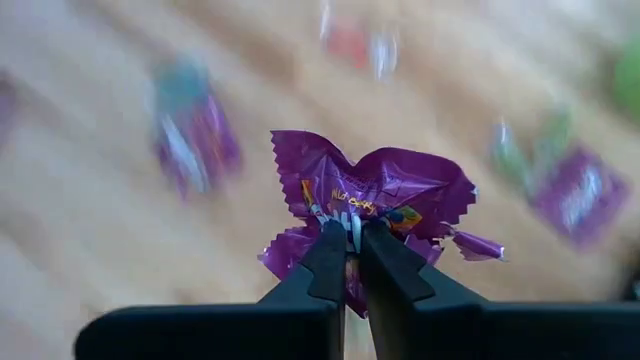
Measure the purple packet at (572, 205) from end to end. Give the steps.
Real span ~ 8.4 cm
Edge pixels: (554, 227), (606, 167)
Span in the image = sqrt((606 - 554)**2 + (227 - 167)**2) = 79 px
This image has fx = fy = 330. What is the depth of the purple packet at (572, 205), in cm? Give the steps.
Distance from the camera = focal length * real span / span in the image = 330 * 8.4 / 79 = 35.1 cm
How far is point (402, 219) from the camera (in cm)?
11.3
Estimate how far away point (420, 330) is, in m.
0.055
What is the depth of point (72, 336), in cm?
30.6
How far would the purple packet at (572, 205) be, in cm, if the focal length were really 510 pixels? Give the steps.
Distance from the camera = focal length * real span / span in the image = 510 * 8.4 / 79 = 54.2 cm
